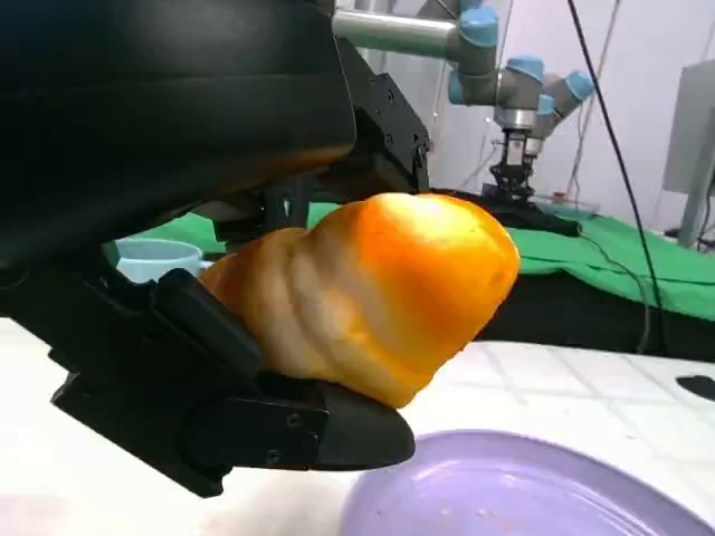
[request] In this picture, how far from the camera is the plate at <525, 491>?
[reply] The camera depth at the plate at <525, 491> is 25.8 cm.
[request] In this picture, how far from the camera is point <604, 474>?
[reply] The camera depth at point <604, 474> is 26.4 cm.
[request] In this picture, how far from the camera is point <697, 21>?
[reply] The camera depth at point <697, 21> is 116.5 cm.
